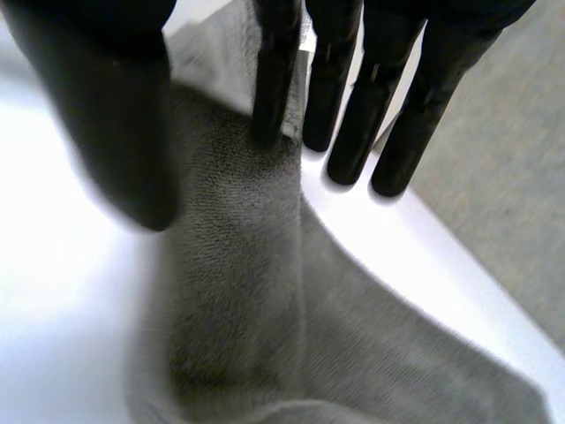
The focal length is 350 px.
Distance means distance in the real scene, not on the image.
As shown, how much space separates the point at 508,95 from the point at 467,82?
0.333ft

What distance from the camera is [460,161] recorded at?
71.5 cm

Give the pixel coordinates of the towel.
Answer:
(239, 283)

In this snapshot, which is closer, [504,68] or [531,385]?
[531,385]

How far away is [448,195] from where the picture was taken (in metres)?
0.722

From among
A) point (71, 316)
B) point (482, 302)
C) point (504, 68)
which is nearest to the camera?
point (71, 316)

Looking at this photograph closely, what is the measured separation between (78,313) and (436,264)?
487 mm

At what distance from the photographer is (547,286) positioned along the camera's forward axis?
550 mm

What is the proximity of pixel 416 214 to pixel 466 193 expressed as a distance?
0.363 ft

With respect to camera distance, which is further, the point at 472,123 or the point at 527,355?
the point at 472,123

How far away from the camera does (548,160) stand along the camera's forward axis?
1.915 ft

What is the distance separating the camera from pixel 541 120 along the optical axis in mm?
605

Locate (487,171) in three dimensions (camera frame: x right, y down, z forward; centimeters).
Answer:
(40.1, -7.2, 66.5)

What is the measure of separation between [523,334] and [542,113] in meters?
0.381

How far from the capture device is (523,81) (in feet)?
2.111

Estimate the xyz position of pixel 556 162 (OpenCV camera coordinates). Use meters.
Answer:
(0.462, -0.077, 0.574)

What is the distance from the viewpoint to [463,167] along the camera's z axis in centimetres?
70.7

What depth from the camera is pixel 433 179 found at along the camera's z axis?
2.488 feet
